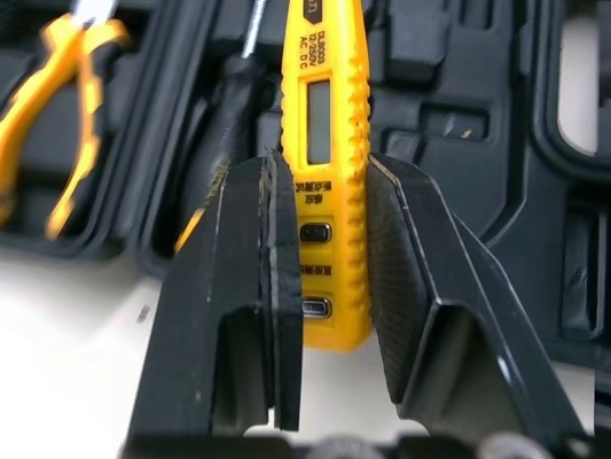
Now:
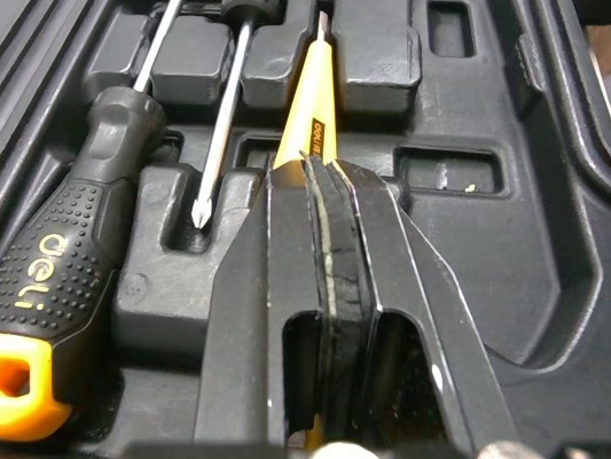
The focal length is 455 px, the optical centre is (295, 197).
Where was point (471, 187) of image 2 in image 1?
[467, 133]
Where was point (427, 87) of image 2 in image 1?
[451, 55]
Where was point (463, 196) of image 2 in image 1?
[459, 142]
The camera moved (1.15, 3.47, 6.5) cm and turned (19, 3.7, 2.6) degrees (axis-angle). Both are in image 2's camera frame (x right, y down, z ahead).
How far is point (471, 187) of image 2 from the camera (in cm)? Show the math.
Same point in image 1: (467, 133)
Lens distortion: small
With the camera's turn undone = (467, 133) rotated by (-19, -3.7, -2.6) degrees = (435, 278)
Parallax in y = 278 − 187 = 91 px
Pixels from centre = 278 − 197 = 81 px
Depth = (focal length × move down − pixels from centre × move ahead) ÷ parallax = (455 × 3.47 − 81 × 6.5) ÷ 91 = (1578.85 − 526.5) ÷ 91 = 1052.35 ÷ 91 = 11.6 cm
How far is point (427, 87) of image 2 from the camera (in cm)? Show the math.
Same point in image 1: (451, 55)
Lens distortion: small
With the camera's turn undone = (451, 55) rotated by (-19, -3.7, -2.6) degrees = (409, 206)
Parallax in y = 206 − 87 = 119 px
Pixels from centre = 206 − 197 = 9 px
Depth = (focal length × move down − pixels from centre × move ahead) ÷ parallax = (455 × 3.47 − 9 × 6.5) ÷ 119 = (1578.85 − 58.5) ÷ 119 = 1520.35 ÷ 119 = 12.8 cm
